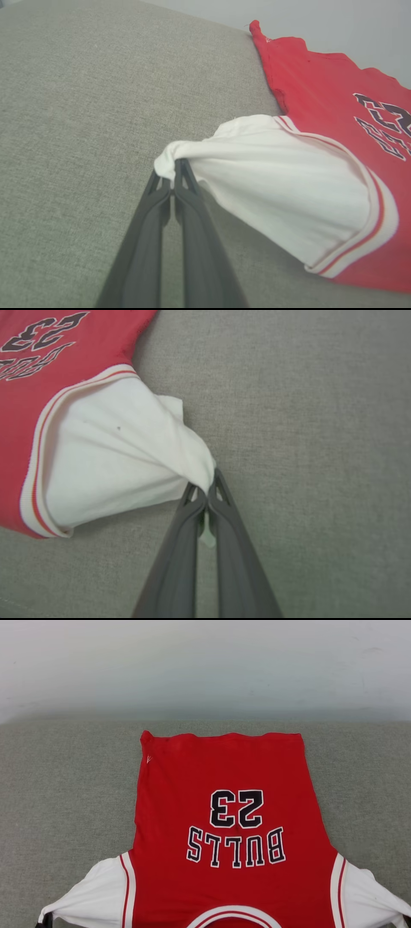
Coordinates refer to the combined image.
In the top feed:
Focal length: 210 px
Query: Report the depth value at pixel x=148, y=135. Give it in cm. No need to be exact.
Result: 18 cm.
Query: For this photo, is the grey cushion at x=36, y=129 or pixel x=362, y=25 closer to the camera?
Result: The grey cushion at x=36, y=129.
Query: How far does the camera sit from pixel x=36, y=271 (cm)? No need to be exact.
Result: 11 cm.
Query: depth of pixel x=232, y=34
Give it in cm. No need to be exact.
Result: 37 cm.
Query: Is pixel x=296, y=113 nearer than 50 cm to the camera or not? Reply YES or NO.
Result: YES.
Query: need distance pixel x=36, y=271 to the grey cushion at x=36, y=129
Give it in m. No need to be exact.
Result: 0.11 m.
